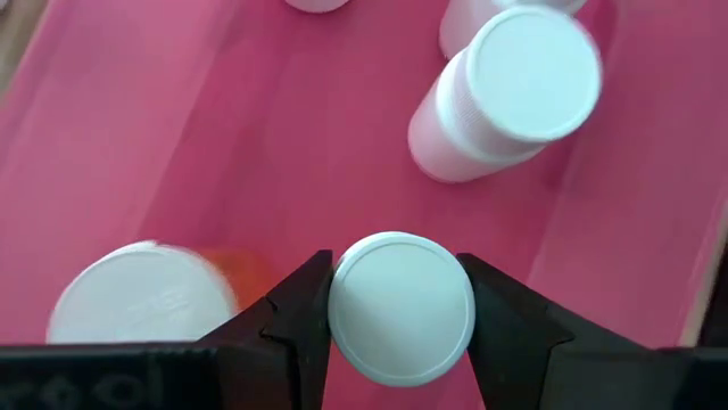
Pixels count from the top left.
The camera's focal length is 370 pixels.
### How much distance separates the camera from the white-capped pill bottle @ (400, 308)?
Approximately 87 millimetres

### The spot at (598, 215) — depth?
Approximately 166 millimetres

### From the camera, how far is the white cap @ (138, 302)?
Approximately 94 millimetres

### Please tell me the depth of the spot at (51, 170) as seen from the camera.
Approximately 157 millimetres

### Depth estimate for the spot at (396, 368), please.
Approximately 85 millimetres

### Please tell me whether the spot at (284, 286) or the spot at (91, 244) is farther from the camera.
The spot at (91, 244)

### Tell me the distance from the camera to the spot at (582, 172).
Approximately 167 millimetres

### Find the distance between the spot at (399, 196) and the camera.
Approximately 163 millimetres

